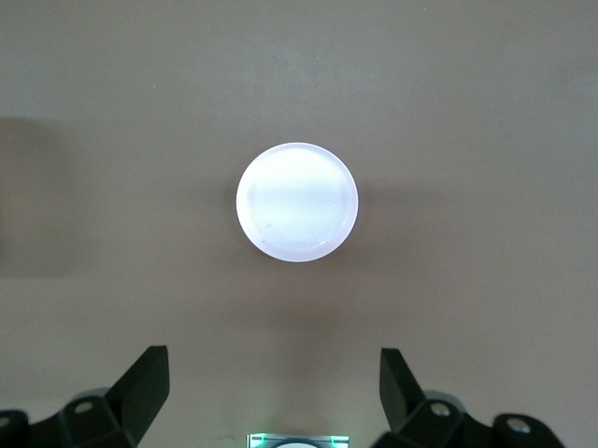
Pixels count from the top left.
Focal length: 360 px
(1) how far is the pink plate at pixel (296, 203) away from the gripper tips
No need to be exact. Spell it out.
Solution: forty-one centimetres
